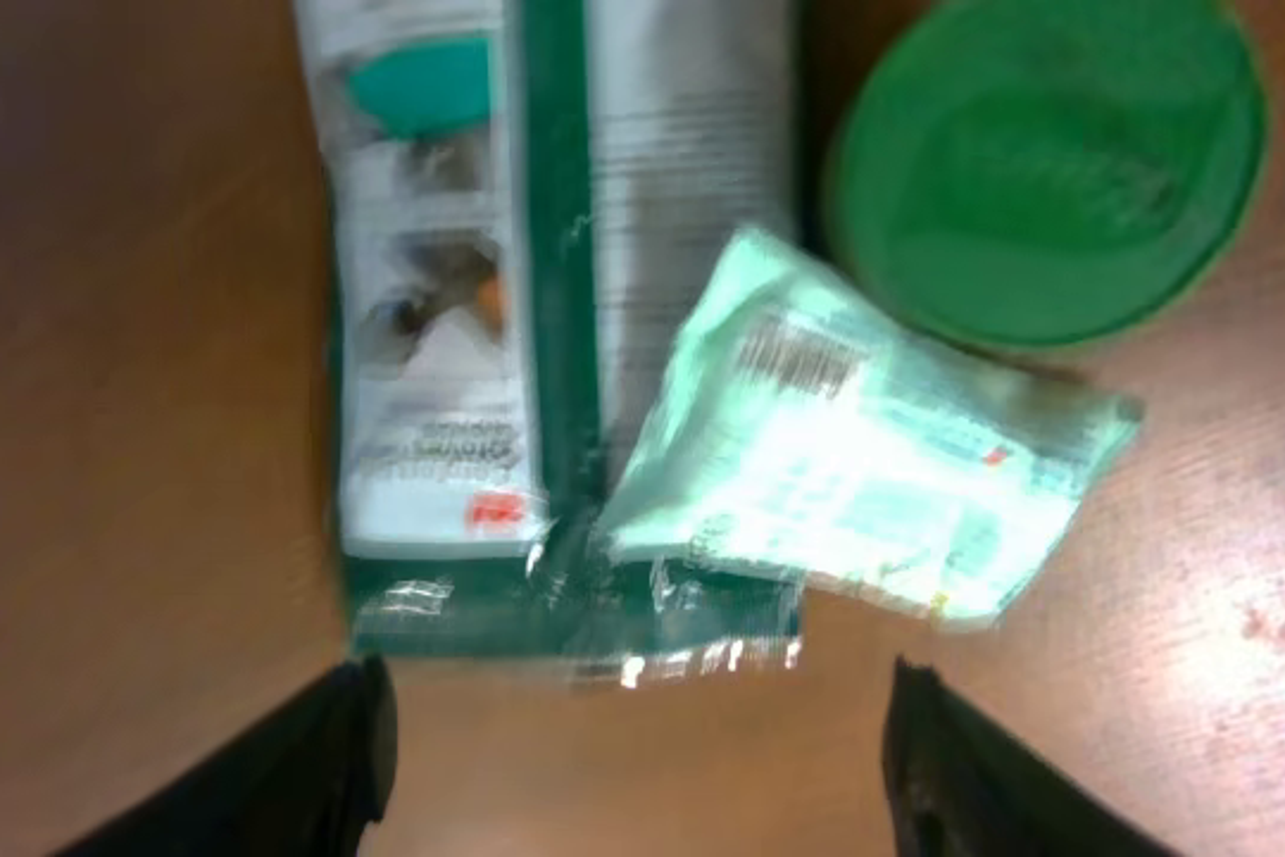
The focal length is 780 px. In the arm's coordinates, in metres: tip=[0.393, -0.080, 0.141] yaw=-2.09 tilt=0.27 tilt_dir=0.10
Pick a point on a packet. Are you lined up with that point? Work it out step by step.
Packet: pixel (867, 465)
Going straight down, the gripper lands at: (682, 494)
Error right in the picture ≈ 0.043 m
Error up in the picture ≈ 0.008 m
Picture right, in the arm's axes = (cos(yaw), sin(yaw)) = (cos(-2.09), sin(-2.09)) = (-0.496, -0.868)
Picture up, in the arm's axes = (-sin(yaw), cos(yaw)) = (0.868, -0.496)
Move = error right * picture right + error up * picture up = 0.043 * (-0.496, -0.868) + 0.008 * (0.868, -0.496) = (-0.014, -0.041) m
Goal = tip + move = (0.393, -0.080) + (-0.014, -0.041) = (0.379, -0.121) m
Length of the move = sqrt((-0.014)^2 + (-0.041)^2) = 0.043 m
Lined up (within 0.02 m)? 0.043 >= 0.02, so no
